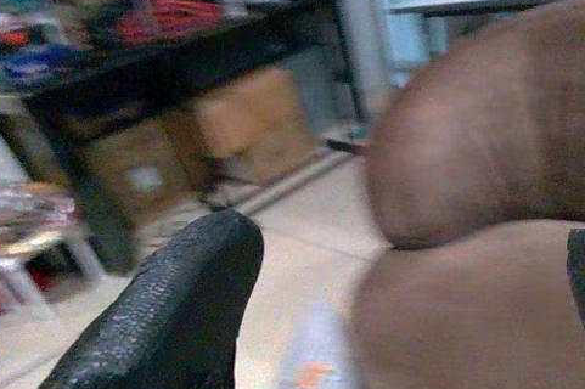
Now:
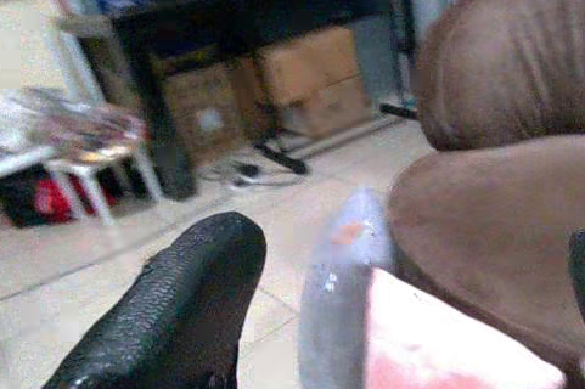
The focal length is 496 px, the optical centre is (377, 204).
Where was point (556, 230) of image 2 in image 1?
[534, 383]
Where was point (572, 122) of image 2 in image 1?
[529, 207]
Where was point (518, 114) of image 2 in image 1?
[476, 208]
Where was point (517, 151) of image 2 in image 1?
[478, 251]
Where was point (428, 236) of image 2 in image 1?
[399, 383]
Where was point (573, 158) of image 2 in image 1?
[537, 264]
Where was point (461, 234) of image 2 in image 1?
[434, 384]
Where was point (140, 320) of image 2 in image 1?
on the gripper
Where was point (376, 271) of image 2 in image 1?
out of view
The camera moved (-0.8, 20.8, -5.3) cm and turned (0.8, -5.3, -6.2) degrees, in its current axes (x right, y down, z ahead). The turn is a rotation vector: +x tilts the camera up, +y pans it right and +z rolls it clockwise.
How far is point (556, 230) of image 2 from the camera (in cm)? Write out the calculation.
Same point in image 1: (534, 383)
Lens distortion: small
Without the rotation = (534, 383) rotated by (-0.8, 5.3, 6.2) degrees = (565, 416)
Disparity in y = 416 - 230 = 186 px
Pixels from centre = 416 - 204 = 212 px
Depth = (focal length * move down - pixels from centre * move ahead) / disparity = (496 * 20.8 - 212 * (-5.3)) / 186 = (10316.8 - (-1123.6)) / 186 = 11440.4 / 186 = 61.5 cm
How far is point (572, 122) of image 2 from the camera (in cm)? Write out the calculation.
Same point in image 1: (529, 207)
Lens distortion: small
Without the rotation = (529, 207) rotated by (-0.8, 5.3, 6.2) degrees = (579, 234)
Disparity in y = 234 - 122 = 112 px
Pixels from centre = 234 - 204 = 30 px
Depth = (focal length * move down - pixels from centre * move ahead) / disparity = (496 * 20.8 - 30 * (-5.3)) / 112 = (10316.8 - (-159)) / 112 = 10475.8 / 112 = 93.5 cm
